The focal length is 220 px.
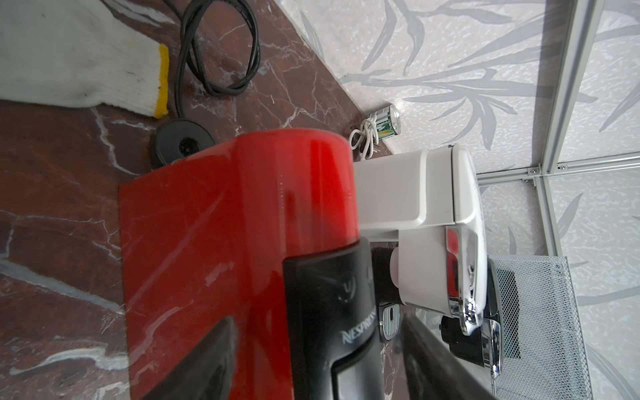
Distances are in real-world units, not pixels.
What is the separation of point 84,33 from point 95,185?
0.116 m

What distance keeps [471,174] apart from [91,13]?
1.263 ft

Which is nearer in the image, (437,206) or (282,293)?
(282,293)

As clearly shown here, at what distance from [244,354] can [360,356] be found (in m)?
0.053

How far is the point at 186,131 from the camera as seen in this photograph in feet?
0.742

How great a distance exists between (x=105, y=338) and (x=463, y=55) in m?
0.656

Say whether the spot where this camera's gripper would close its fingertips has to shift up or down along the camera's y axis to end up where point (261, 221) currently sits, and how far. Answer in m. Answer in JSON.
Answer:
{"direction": "up", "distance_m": 0.041}

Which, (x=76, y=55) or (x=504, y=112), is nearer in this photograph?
(x=76, y=55)

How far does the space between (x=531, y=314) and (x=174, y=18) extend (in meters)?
0.987

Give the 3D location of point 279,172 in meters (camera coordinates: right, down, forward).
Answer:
(-0.017, -0.011, 0.099)

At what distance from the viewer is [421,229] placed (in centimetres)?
26.2

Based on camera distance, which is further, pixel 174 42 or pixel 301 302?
pixel 174 42

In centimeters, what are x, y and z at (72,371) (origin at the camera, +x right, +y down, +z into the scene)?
(-18.4, 12.1, 16.7)

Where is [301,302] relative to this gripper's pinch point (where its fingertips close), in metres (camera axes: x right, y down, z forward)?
(-0.007, -0.011, -0.004)

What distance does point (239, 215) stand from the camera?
0.104 meters

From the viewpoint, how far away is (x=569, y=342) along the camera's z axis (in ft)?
1.888

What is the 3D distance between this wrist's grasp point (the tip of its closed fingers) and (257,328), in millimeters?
27

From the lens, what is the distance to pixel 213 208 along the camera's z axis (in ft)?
0.378

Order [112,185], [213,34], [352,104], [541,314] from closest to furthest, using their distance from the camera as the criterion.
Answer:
[112,185] < [213,34] < [352,104] < [541,314]

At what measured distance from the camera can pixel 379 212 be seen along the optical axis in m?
0.288

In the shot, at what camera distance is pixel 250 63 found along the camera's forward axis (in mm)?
295

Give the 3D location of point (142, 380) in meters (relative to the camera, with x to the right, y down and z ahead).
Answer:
(-0.140, 0.135, 0.178)

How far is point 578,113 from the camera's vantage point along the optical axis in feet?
1.759

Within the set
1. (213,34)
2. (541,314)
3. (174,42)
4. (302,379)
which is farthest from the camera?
(541,314)

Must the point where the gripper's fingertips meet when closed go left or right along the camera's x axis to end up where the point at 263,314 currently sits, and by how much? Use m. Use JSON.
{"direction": "left", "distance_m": 0.024}

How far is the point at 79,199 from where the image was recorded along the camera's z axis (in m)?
0.178

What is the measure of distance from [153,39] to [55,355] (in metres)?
0.268
